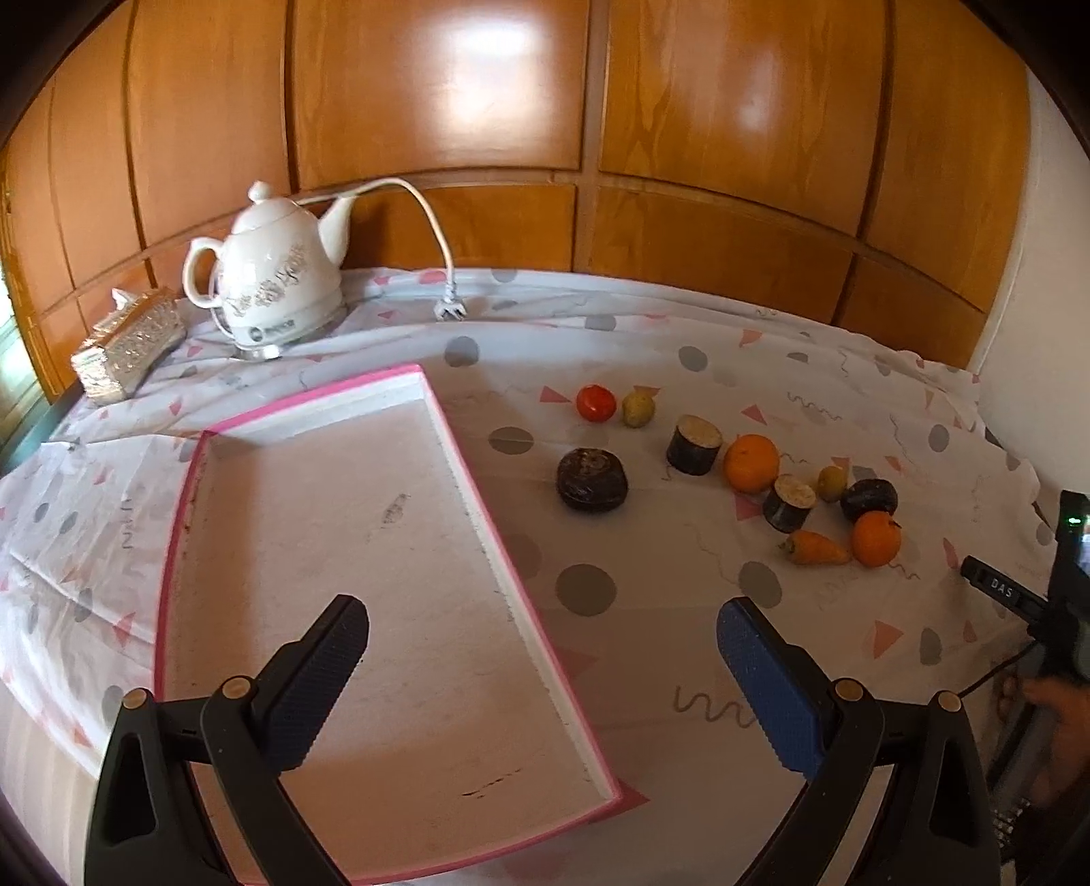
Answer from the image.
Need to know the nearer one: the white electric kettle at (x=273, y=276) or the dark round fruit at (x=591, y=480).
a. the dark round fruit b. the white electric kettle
a
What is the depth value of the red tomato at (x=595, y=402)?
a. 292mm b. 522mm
a
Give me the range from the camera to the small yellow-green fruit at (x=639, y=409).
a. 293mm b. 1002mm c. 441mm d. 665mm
a
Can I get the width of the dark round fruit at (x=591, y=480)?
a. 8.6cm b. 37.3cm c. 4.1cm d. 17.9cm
c
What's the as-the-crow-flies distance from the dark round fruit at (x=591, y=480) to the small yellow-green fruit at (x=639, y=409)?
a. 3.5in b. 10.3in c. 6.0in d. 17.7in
a
